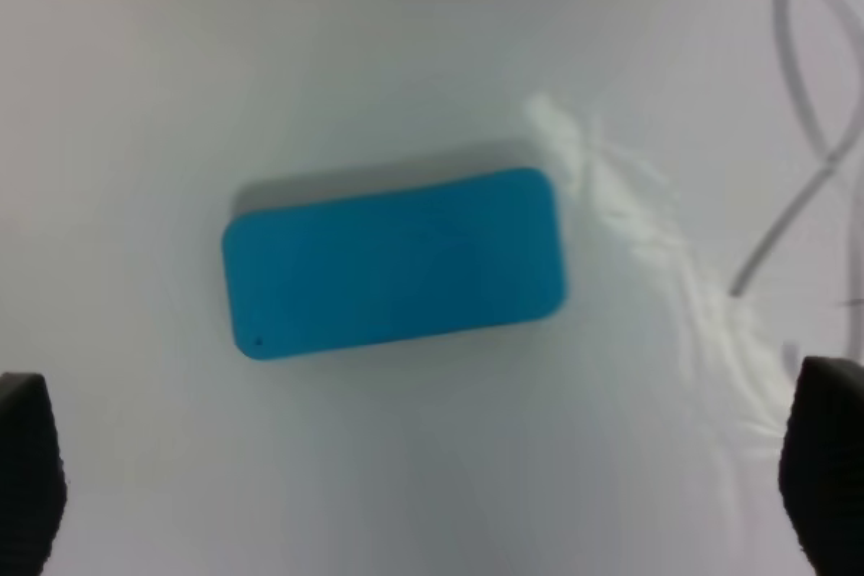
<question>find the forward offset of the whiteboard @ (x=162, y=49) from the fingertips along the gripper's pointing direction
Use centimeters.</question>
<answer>Something like 18.7 centimeters.</answer>
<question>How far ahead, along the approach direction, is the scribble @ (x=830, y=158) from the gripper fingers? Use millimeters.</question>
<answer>Roughly 148 millimeters ahead of the tips.</answer>
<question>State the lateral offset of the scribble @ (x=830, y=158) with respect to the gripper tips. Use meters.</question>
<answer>About 0.122 meters right.</answer>
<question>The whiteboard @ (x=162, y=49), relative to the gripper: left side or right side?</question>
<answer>That's left.</answer>
